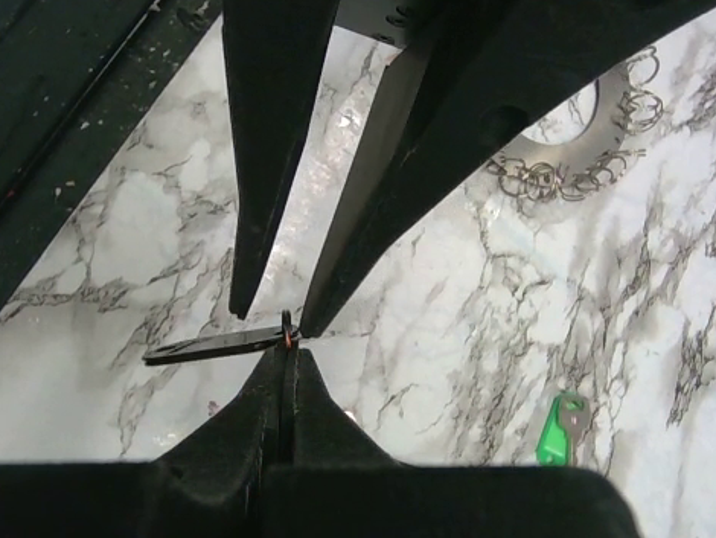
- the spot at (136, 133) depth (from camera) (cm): 28.8
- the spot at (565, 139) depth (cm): 39.4
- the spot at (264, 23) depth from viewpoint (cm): 9.1
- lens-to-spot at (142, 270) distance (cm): 28.3
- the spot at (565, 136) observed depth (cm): 39.5
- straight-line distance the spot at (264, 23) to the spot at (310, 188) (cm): 23.1
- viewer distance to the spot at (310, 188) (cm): 32.2
